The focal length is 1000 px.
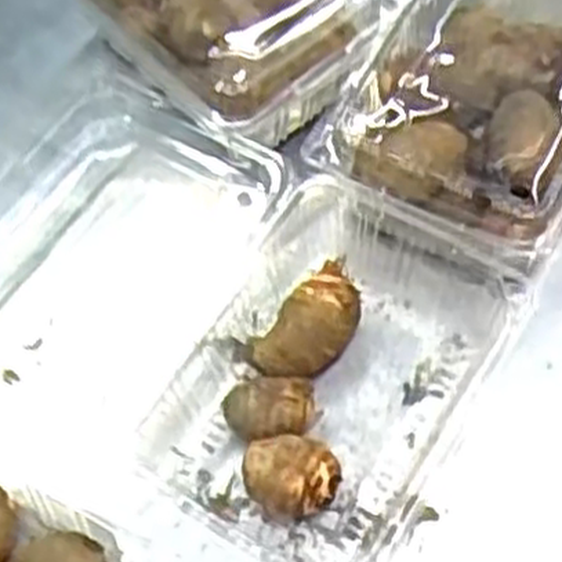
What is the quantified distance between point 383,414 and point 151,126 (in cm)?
19.9

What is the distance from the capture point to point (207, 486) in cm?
47.4

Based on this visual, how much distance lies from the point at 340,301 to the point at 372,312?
0.039 metres

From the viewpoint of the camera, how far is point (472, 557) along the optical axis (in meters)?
0.446

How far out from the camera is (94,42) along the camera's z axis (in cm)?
61.6

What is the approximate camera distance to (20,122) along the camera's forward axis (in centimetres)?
59.3

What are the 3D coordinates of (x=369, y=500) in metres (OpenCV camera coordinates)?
(0.041, 0.103, 0.464)

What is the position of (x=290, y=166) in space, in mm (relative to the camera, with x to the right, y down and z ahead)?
(5, -58, 502)

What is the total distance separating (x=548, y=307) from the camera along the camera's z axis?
19.97 inches

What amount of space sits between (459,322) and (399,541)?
0.114 meters

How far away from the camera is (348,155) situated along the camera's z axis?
490 mm

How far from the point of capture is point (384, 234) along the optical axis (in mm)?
507

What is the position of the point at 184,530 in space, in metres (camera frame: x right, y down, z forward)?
(-0.044, 0.115, 0.461)

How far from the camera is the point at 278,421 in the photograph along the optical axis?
46.2 cm

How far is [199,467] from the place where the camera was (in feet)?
1.576

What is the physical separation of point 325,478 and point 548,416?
119mm

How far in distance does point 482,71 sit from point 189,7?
0.524 ft
